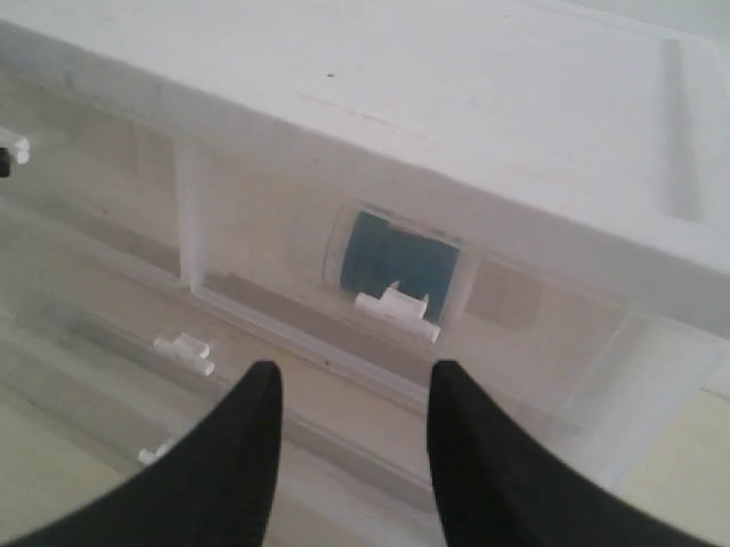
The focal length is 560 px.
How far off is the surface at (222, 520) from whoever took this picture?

Looks like 7 cm.

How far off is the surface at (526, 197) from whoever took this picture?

Looks like 15 cm.

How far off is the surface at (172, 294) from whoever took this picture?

Looks like 25 cm.

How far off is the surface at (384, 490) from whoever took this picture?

Looks like 31 cm.

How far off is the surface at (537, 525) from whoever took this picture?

Looks like 6 cm.

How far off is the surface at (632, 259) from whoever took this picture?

Looks like 14 cm.

